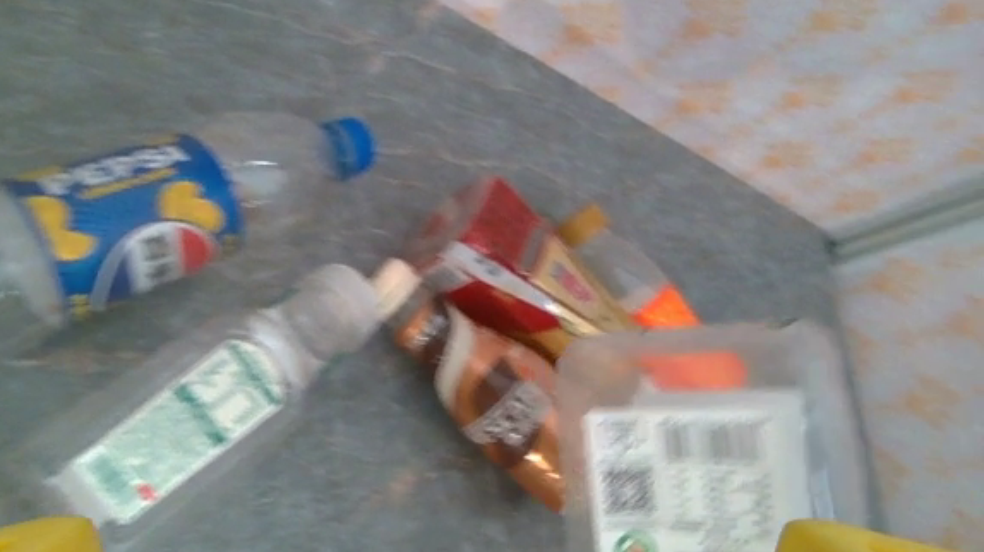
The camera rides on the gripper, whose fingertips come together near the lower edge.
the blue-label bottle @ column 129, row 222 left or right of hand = left
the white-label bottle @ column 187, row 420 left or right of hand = left
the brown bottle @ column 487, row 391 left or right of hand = right
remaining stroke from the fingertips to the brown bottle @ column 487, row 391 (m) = 0.210
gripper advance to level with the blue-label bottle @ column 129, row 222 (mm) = 164
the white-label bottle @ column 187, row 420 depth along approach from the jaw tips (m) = 0.123
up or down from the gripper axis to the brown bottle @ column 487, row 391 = down
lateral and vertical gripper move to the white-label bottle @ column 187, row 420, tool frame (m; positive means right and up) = -0.087, -0.069
